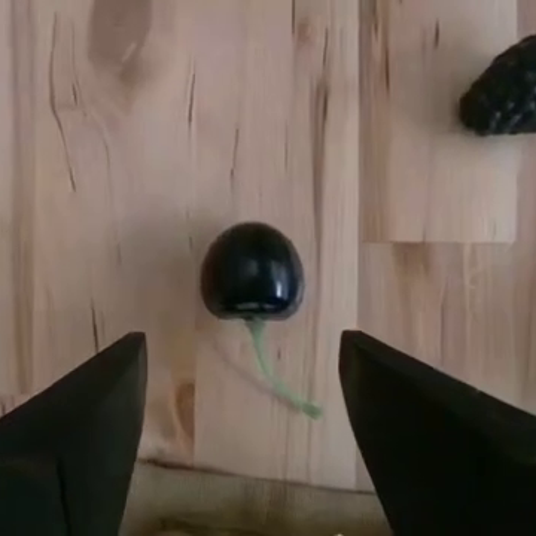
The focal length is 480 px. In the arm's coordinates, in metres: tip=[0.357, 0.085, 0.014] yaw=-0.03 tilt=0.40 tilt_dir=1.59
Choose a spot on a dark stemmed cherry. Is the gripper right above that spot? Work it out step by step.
Dark stemmed cherry: pixel (250, 271)
Spot straight below the gripper: (245, 340)
Error right in the image ~ 0.000 m
Error up in the image ~ 0.018 m
Image right, in the arm's axes = (cos(yaw), sin(yaw)) = (cos(-0.03), sin(-0.03)) = (1.000, -0.030)
Image up, in the arm's axes = (-sin(yaw), cos(yaw)) = (0.030, 1.000)
Move = error right * image right + error up * image up = 0.000 * (1.000, -0.030) + 0.018 * (0.030, 1.000) = (0.001, 0.018) m
Goal = tip + move = (0.357, 0.085) + (0.001, 0.018) = (0.358, 0.103) m
Length of the move = sqrt(0.001**2 + 0.018**2) = 0.018 m
Lined up (within 0.02 m)? 0.018 < 0.02, so yes
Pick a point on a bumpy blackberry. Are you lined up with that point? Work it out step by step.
Bumpy blackberry: pixel (524, 84)
Spot straight below the gripper: (245, 340)
Error right in the image ~ 0.065 m
Error up in the image ~ 0.063 m
Image right, in the arm's axes = (cos(yaw), sin(yaw)) = (cos(-0.03), sin(-0.03)) = (1.000, -0.030)
Image up, in the arm's axes = (-sin(yaw), cos(yaw)) = (0.030, 1.000)
Move = error right * image right + error up * image up = 0.065 * (1.000, -0.030) + 0.063 * (0.030, 1.000) = (0.067, 0.061) m
Goal = tip + move = (0.357, 0.085) + (0.067, 0.061) = (0.424, 0.146) m
Length of the move = sqrt(0.067**2 + 0.061**2) = 0.091 m
Lined up (within 0.02 m)? 0.091 >= 0.02, so no
